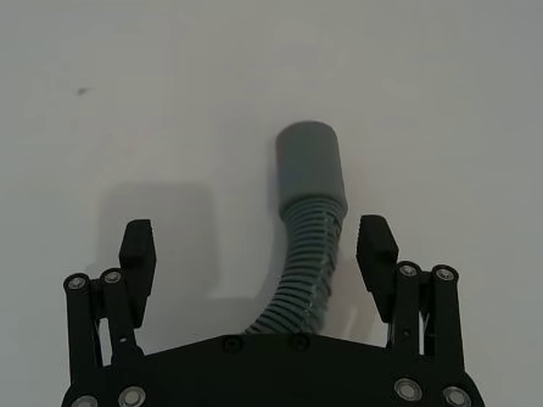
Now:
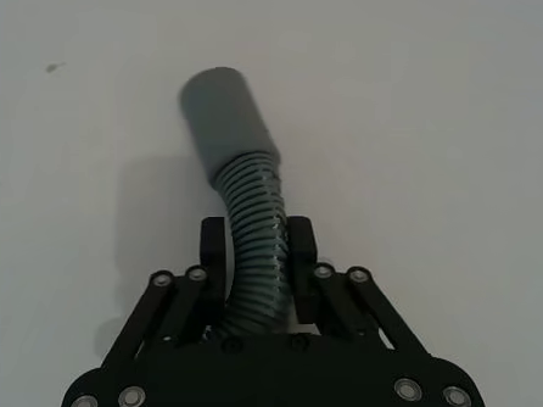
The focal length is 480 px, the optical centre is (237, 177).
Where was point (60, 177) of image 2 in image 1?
[85, 192]
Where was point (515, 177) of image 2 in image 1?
[497, 214]
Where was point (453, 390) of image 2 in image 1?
on the gripper
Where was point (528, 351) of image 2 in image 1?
[504, 370]
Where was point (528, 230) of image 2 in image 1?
[507, 263]
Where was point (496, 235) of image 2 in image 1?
[478, 266]
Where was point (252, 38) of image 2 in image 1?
[265, 75]
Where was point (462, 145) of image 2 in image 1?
[450, 183]
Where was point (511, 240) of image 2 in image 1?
[492, 271]
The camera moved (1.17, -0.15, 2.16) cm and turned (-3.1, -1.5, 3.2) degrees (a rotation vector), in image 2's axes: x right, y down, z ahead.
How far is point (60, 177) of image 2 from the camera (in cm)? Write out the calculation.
Match in image 1: (85, 192)
Lens distortion: small
Without the rotation = (85, 192) rotated by (3.1, 1.5, -3.2) degrees = (99, 174)
Disparity in x = 99 - 60 = 39 px
Pixels from centre = 99 - 237 = -138 px
Depth = (focal length × move right - pixels from centre × move ahead) / disparity = (480 × 1.17 - (-138) × 2.16) / 39 = (561.6 - (-298.08)) / 39 = 859.68 / 39 = 22.0 cm
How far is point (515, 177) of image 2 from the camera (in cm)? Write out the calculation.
Match in image 1: (497, 214)
Lens distortion: small
Without the rotation = (497, 214) rotated by (3.1, 1.5, -3.2) degrees = (514, 173)
Disparity in y = 173 - 177 = -4 px, too small to triangulate
Depth ≈ 20.9 cm
